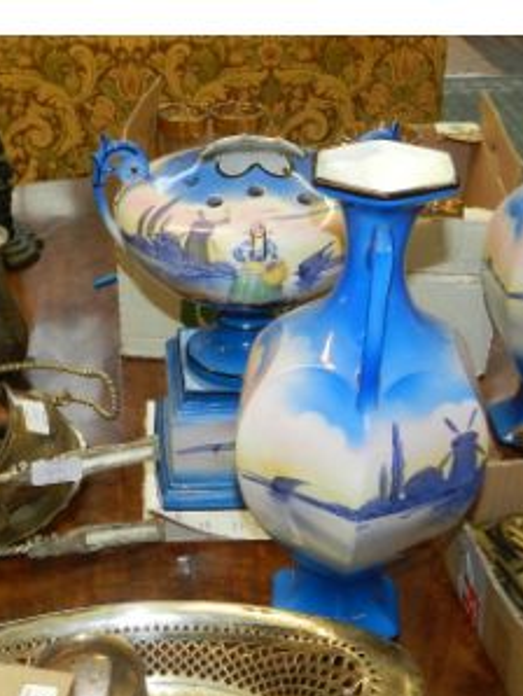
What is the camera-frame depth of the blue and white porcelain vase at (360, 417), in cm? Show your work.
Edge pixels: (411, 142), (332, 618)
Real size across the line of sight ≈ 31.9 cm
Size in the image = √((411 - 332)² + (618 - 142)²) = 483 px
Focal length ≈ 910 px
Depth = focal length × real size / size in the image = 910 × 31.9 / 483 = 60.1 cm
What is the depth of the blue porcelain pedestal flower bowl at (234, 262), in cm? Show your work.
Edge pixels: (128, 139), (213, 511)
Real size across the line of sight ≈ 33.4 cm
Size in the image = √((213 - 128)² + (511 - 139)²) = 382 px
Depth = focal length × real size / size in the image = 910 × 33.4 / 382 = 79.6 cm
